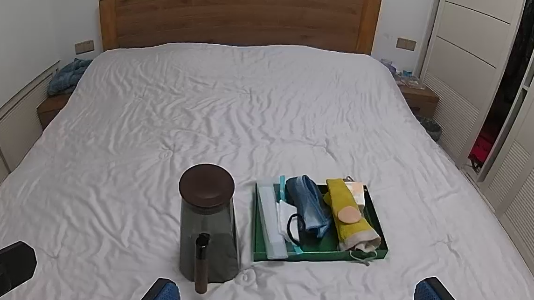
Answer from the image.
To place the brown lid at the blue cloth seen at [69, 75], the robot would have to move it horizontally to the left in the image.
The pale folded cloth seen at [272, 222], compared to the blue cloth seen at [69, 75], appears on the right side in the image.
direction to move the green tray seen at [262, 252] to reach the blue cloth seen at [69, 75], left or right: left
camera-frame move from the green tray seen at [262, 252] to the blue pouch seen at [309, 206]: 97 mm right, 91 mm up and 70 mm forward
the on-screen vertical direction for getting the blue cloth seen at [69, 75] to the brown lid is down
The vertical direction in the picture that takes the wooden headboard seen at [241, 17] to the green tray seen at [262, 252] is down.
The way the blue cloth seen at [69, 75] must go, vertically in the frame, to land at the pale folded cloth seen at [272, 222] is down.
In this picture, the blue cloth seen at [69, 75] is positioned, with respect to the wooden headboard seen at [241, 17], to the left.
